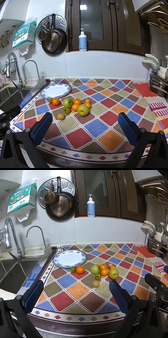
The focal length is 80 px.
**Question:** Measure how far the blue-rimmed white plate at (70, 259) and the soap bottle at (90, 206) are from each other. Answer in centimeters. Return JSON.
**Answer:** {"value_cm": 41}

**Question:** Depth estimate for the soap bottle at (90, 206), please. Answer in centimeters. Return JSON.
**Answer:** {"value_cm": 52}

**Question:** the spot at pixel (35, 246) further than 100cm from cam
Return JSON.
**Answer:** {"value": false}

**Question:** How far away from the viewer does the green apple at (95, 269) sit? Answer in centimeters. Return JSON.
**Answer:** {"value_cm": 35}

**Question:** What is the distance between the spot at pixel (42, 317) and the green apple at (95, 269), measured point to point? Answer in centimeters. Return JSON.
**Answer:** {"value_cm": 29}

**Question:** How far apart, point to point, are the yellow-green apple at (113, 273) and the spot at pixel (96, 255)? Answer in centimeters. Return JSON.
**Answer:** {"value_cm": 24}

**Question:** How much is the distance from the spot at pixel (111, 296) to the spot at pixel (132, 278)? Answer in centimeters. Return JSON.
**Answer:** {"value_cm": 16}

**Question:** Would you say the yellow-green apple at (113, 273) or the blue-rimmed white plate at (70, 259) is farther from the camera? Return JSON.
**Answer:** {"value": "blue-rimmed white plate"}

